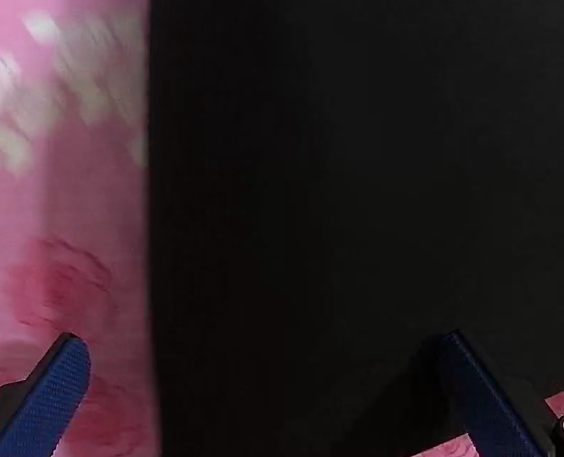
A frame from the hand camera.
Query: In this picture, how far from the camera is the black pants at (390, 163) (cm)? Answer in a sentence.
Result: The black pants at (390, 163) appears at a camera distance of 12.9 cm.
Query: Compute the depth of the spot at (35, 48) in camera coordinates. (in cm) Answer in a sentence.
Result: The estimated depth of the spot at (35, 48) from the camera is 13.2 cm.
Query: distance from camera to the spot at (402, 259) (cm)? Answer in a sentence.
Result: The depth of the spot at (402, 259) is 12.8 cm.
